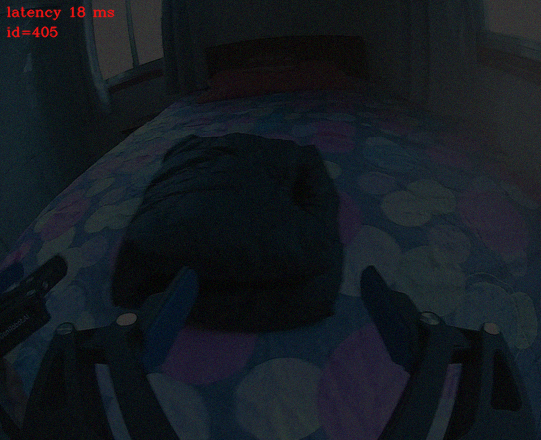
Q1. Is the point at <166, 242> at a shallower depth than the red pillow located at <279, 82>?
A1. yes

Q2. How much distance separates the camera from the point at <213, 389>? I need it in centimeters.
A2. 18.0 centimeters

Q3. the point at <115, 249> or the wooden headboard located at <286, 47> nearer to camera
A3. the point at <115, 249>

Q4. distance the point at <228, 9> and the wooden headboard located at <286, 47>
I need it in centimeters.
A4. 58.4 centimeters

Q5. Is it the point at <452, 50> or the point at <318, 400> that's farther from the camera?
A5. the point at <452, 50>

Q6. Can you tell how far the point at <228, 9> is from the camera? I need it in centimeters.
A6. 130.4 centimeters

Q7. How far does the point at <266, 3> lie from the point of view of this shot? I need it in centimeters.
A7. 127.7 centimeters

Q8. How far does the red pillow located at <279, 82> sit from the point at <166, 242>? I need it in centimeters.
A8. 134.9 centimeters

